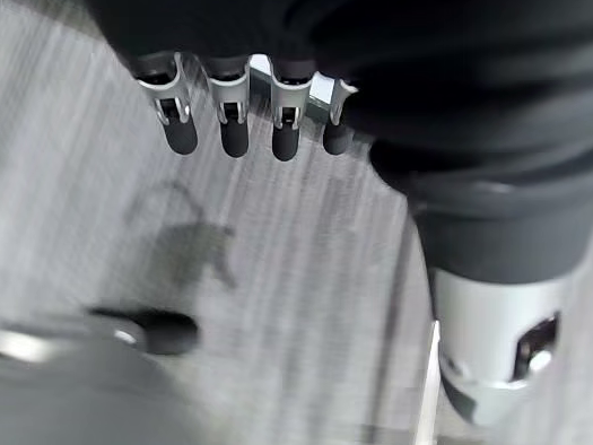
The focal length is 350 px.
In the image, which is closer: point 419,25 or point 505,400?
point 419,25

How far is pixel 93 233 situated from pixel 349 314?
1.535 feet

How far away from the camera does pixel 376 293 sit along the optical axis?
697 millimetres

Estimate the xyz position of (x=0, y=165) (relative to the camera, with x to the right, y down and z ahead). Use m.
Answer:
(-0.440, -0.085, 0.516)

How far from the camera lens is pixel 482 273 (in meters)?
0.06

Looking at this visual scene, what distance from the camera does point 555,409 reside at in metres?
0.84

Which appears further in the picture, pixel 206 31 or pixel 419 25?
pixel 206 31

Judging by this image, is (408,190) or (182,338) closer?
(408,190)

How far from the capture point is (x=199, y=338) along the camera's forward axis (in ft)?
1.91

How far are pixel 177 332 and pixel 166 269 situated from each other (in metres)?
0.10

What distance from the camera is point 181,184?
0.59 meters

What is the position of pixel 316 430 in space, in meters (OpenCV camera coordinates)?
(0.037, 0.381, 0.639)

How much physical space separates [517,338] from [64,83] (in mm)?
673

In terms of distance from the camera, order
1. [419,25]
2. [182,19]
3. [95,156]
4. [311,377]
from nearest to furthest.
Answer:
[419,25] < [182,19] < [95,156] < [311,377]

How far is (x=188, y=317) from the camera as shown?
58.0 centimetres

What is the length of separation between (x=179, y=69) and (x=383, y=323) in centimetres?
65.9

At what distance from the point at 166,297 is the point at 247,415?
0.25 meters

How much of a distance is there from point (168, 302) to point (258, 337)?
0.17m

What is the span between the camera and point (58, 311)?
1.717 feet

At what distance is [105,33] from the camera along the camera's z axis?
85mm

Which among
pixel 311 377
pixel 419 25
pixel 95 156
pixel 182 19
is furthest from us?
pixel 311 377

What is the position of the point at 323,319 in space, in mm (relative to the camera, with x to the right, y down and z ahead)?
(51, 182, 658)

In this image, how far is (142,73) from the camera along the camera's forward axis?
0.13 metres
